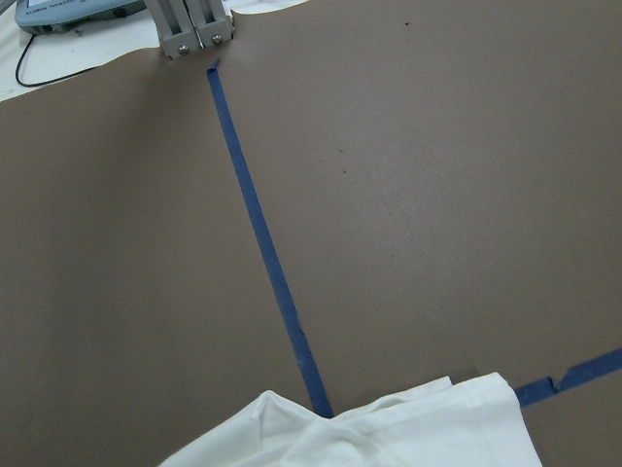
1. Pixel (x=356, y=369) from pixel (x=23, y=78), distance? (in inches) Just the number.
24.7
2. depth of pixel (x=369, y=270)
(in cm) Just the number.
29.7
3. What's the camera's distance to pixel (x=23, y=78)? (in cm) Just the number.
62.0
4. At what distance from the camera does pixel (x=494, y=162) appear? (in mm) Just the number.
328
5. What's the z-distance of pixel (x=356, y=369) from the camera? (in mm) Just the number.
266
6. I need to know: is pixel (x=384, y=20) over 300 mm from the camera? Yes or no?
yes
